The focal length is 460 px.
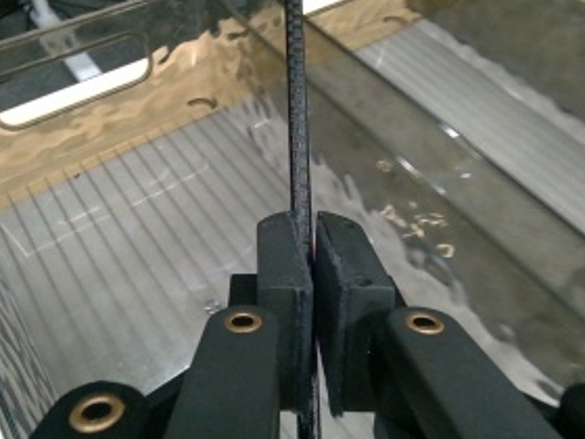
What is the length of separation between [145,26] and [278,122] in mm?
84

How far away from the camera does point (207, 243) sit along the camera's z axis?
0.231 meters

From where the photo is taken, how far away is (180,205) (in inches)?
9.52

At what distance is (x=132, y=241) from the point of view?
22.7cm

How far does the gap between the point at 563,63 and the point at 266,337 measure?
31.1cm

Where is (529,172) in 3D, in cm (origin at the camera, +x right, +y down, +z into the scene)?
(14.4, -2.9, 28.5)

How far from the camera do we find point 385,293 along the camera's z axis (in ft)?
0.254

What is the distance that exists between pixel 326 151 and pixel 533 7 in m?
0.189

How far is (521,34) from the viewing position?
30.8cm

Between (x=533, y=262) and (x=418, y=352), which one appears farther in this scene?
(x=533, y=262)

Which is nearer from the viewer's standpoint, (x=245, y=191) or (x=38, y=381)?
(x=38, y=381)

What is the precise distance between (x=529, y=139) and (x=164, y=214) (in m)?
0.235

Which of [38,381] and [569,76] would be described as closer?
[38,381]

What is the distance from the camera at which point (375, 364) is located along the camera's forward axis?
0.077 meters

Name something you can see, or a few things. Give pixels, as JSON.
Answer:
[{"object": "thin black chopstick", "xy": [299, 97]}]

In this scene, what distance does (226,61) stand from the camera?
0.828 ft

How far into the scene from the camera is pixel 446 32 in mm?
355

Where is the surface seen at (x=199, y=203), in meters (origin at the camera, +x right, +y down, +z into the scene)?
(-0.051, -0.009, 0.243)
